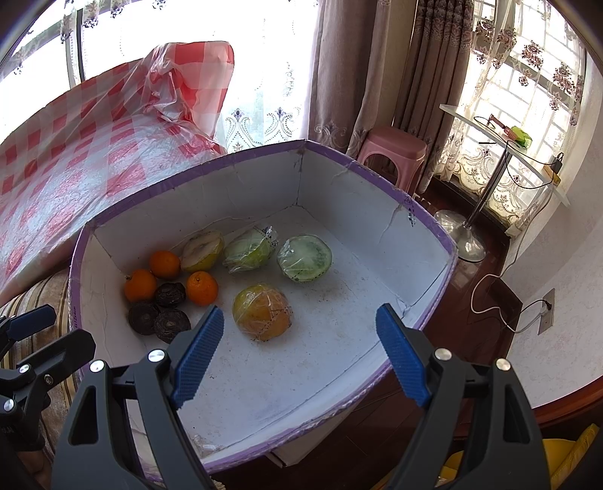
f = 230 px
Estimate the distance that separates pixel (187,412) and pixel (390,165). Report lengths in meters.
It's about 1.562 meters.
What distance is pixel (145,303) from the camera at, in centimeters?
I'd estimate 21.1 centimeters.
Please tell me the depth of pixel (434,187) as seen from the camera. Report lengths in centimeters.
Maybe 145.9 centimeters.
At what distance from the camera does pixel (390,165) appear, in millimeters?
Roughly 1375 millimeters from the viewpoint.
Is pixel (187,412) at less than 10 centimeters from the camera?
Nope.
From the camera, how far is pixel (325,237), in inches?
The camera is 12.9 inches from pixel (325,237).
